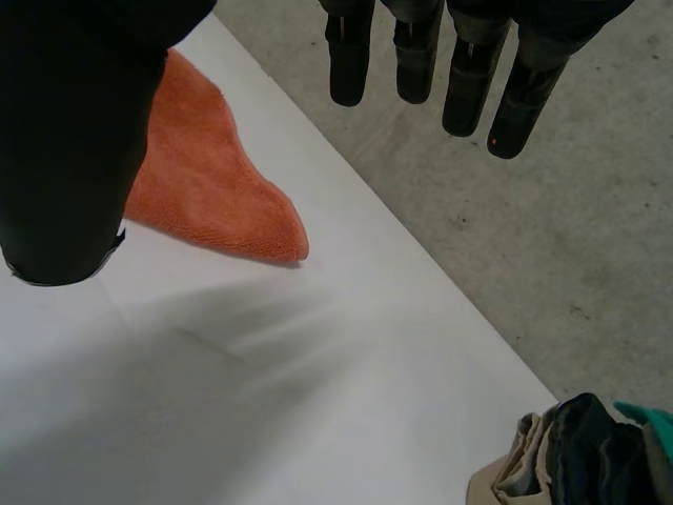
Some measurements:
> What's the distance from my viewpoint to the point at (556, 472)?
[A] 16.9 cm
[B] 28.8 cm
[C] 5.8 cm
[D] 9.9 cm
B
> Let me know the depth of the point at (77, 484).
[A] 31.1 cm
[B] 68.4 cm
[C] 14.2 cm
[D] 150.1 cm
C
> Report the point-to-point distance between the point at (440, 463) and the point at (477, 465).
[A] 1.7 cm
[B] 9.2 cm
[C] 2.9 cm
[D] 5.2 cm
D
